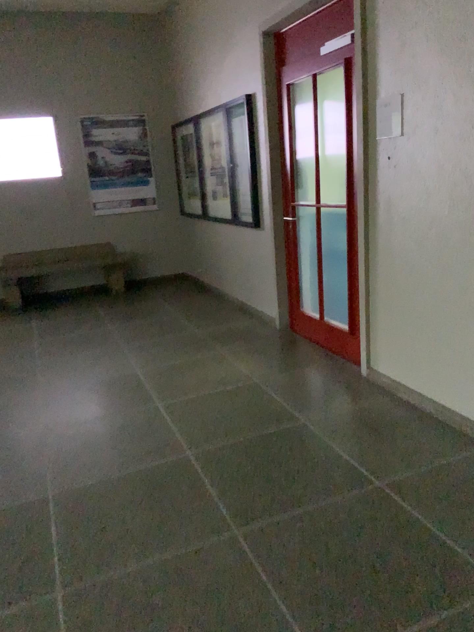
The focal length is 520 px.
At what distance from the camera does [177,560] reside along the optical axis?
198 cm

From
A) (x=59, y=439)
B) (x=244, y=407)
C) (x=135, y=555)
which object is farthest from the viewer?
(x=244, y=407)

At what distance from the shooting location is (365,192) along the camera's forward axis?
3170 mm

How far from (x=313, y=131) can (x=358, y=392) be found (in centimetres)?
185

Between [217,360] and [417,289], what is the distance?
1687mm

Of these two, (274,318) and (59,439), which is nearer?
(59,439)

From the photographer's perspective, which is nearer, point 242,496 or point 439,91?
point 242,496

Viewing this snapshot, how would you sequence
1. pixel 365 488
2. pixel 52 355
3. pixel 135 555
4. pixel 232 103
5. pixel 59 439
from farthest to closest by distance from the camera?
pixel 232 103 → pixel 52 355 → pixel 59 439 → pixel 365 488 → pixel 135 555

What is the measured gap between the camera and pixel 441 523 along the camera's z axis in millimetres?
2039

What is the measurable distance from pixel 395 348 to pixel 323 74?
73.2 inches

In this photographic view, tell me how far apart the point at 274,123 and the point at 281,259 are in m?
1.10

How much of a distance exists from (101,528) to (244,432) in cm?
97

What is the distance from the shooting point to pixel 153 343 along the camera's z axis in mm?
4547

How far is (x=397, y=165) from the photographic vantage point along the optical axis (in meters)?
2.89

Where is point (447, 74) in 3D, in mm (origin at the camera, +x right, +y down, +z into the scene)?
(976, -1088, 2426)

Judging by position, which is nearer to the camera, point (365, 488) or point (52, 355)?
point (365, 488)

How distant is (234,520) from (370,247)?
185cm

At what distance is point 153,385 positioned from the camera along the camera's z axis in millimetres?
3660

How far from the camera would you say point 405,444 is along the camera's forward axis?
2631 mm

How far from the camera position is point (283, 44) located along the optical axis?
3.92 m

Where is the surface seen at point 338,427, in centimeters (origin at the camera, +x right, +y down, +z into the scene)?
(56, 64, 286)

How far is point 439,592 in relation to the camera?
68.1 inches

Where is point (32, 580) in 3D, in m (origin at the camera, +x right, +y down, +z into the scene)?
(-0.75, 1.00, 1.93)
